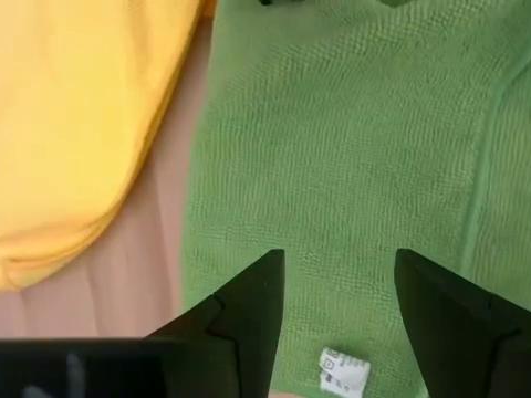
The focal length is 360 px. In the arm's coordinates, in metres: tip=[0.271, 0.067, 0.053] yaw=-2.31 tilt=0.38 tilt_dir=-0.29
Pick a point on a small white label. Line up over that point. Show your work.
Small white label: pixel (342, 370)
Where the gripper would land: (360, 238)
Gap right in the image ≈ -0.007 m
Gap up in the image ≈ -0.061 m
Image right, in the arm's axes = (cos(yaw), sin(yaw)) = (cos(-2.31), sin(-2.31)) = (-0.674, -0.739)
Image up, in the arm's axes = (-sin(yaw), cos(yaw)) = (0.739, -0.674)
Move = gap right · image right + gap up · image up = -0.007 · (-0.674, -0.739) + (-0.061) · (0.739, -0.674) = (-0.040, 0.046) m
Target = tip + move = (0.271, 0.067) + (-0.040, 0.046) = (0.231, 0.113) m
Distance to move = √((-0.040)² + 0.046²) = 0.061 m
Lined up already (within 0.02 m)? 0.061 ≥ 0.02, so no
